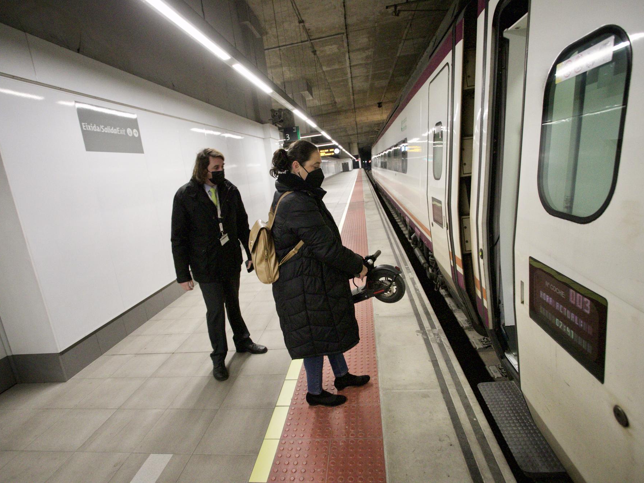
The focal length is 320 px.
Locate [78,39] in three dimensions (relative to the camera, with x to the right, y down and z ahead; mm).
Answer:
(-2735, -2266, 3532)

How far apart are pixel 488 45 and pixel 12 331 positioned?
453cm

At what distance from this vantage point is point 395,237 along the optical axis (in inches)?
274

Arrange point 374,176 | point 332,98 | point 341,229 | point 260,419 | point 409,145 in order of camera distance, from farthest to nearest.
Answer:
point 374,176 > point 332,98 > point 341,229 > point 409,145 > point 260,419

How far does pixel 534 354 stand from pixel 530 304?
0.80 feet

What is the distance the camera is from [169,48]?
17.4ft

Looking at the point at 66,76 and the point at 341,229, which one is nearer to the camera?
the point at 66,76

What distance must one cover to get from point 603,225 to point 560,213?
0.88ft

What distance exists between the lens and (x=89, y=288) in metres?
3.31

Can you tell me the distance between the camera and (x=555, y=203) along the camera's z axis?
1335mm

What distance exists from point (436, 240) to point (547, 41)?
2.45m

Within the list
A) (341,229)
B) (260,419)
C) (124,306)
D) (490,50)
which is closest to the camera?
(490,50)

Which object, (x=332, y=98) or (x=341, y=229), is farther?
(x=332, y=98)

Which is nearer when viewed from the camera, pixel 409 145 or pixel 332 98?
pixel 409 145

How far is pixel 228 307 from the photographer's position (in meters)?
3.03

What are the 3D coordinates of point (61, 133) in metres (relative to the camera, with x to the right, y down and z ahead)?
(-2.61, -1.09, 3.15)

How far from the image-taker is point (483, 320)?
2377 millimetres

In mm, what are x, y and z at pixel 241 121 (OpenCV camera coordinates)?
(-2036, -3008, 7986)

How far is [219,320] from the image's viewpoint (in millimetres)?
2788

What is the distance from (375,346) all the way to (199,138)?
16.2ft

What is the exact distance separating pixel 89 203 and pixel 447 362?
3857 millimetres

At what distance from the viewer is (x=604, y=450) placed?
1.12m

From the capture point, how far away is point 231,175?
706 centimetres
